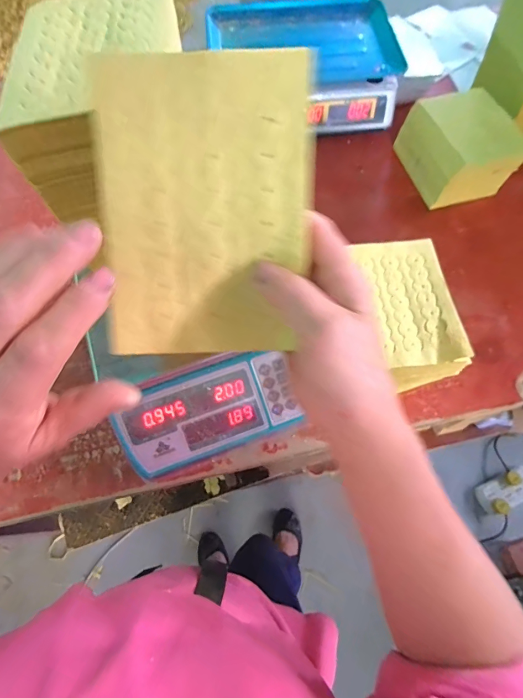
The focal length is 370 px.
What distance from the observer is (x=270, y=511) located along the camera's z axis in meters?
1.262

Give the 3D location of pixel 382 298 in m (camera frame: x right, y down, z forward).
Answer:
(0.140, -0.058, 0.424)

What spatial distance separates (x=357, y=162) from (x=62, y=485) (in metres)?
0.698

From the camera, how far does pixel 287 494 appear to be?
1.270 m

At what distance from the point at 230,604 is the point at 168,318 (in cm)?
35.3

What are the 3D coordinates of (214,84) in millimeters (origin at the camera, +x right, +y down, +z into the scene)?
(-25, -143, 198)

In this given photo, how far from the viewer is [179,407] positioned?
428 mm

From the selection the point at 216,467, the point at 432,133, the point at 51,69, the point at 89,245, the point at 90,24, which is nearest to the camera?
the point at 89,245

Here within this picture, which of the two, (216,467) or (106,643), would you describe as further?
(216,467)

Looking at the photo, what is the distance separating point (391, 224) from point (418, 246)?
0.179 m

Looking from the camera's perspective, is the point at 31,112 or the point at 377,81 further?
the point at 377,81

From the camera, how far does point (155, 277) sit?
0.224 meters

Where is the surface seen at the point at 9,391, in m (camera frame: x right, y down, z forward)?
(-0.110, 0.019, 0.160)

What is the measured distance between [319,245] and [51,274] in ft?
0.463

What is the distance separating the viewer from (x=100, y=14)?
284 millimetres

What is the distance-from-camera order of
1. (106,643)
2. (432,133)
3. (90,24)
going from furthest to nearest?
(432,133) > (90,24) > (106,643)

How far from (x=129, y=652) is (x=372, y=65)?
2.709 feet

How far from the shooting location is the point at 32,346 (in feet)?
0.519

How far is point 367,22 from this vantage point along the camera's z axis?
0.661m

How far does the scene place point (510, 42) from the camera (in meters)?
0.583

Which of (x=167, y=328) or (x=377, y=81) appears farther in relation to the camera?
(x=377, y=81)

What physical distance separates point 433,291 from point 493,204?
0.318 m

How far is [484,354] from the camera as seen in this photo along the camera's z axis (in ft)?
1.703
